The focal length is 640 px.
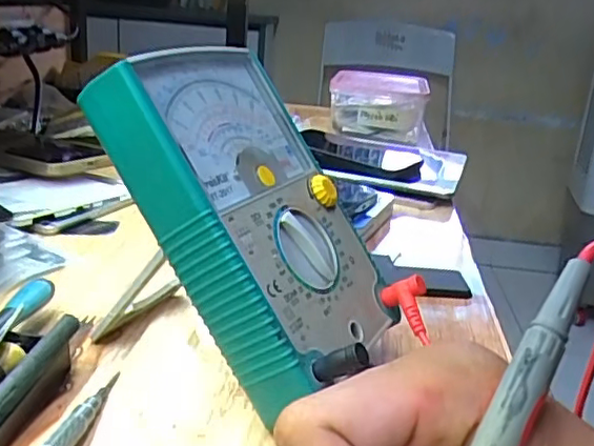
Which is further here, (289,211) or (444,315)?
(444,315)

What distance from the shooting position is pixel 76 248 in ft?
1.50

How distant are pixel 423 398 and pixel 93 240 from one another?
1.207 ft

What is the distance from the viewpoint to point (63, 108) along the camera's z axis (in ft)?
3.00

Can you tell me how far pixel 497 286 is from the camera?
7.613ft

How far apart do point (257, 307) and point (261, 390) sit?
3.7 cm

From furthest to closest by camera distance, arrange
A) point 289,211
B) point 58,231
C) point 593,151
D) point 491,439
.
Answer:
point 593,151 → point 58,231 → point 289,211 → point 491,439

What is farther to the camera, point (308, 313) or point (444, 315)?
point (444, 315)

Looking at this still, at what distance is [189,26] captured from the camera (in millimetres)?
1966

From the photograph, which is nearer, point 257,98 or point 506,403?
point 506,403

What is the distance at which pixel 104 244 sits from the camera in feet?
1.55

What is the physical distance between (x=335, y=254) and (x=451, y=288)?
0.14 meters

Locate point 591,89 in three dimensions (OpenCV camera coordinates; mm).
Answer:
(1022, -462, 2192)

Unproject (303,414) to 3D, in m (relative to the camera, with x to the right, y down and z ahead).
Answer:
(0.002, 0.045, 0.151)

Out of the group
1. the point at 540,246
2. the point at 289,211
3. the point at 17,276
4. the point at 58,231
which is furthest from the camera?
the point at 540,246

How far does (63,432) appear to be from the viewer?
25.4cm

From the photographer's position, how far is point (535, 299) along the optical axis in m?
2.35

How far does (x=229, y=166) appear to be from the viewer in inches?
11.39

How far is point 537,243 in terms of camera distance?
2.44 metres

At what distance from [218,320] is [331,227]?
85 mm

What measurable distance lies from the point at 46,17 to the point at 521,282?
6.324ft

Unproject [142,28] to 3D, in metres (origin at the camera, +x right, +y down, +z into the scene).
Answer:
(-0.467, -0.587, 1.933)

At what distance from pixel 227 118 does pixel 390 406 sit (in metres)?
0.19
